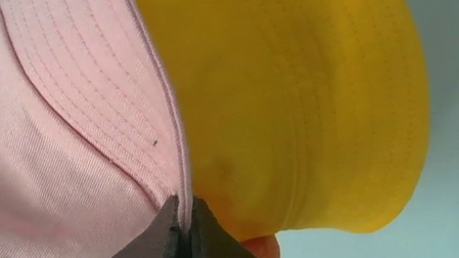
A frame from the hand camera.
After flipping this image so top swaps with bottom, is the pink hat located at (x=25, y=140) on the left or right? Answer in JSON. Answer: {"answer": "left"}
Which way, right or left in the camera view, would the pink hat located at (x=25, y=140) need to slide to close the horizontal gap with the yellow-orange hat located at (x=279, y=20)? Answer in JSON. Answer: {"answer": "right"}
